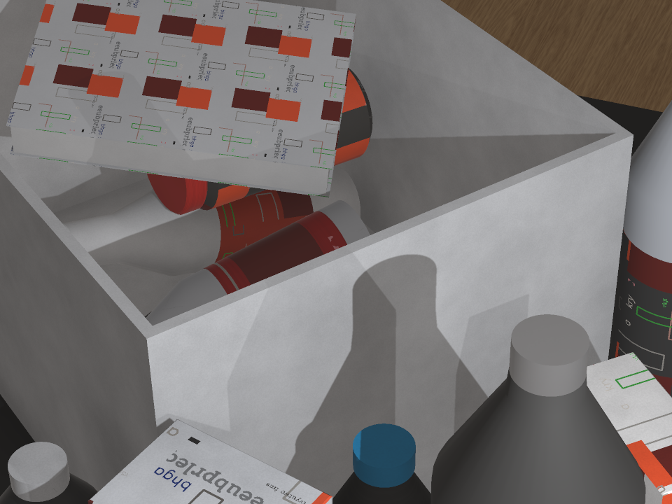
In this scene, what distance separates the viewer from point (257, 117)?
39.49 inches

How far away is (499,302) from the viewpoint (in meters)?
0.924

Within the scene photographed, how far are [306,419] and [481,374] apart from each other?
0.120 meters

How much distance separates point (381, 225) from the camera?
1.190 m

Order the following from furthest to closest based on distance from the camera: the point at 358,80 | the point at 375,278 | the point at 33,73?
1. the point at 358,80
2. the point at 33,73
3. the point at 375,278

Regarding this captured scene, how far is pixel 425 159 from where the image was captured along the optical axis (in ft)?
3.620

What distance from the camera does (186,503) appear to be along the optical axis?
768mm

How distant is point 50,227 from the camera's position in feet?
2.803

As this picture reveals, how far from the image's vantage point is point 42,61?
101.9cm

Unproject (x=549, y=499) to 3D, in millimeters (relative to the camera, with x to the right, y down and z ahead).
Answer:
(83, 96, 652)

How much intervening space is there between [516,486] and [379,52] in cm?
50.5

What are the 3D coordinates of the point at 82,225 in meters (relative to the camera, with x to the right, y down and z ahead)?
(-0.159, -0.016, 1.053)

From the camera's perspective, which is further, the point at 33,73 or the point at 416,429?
the point at 33,73

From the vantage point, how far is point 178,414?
825mm

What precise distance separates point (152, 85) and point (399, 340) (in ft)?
0.787

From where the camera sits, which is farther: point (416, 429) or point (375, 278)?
point (416, 429)

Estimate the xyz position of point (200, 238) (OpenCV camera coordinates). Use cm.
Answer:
(-8.7, -0.9, 108.1)

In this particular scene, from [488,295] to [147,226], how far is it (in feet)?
0.847

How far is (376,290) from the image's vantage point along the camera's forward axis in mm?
860

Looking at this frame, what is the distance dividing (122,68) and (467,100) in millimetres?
212

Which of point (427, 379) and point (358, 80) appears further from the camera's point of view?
point (358, 80)

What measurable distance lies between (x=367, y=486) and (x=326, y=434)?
103mm

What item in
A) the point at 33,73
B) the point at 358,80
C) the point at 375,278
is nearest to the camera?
the point at 375,278
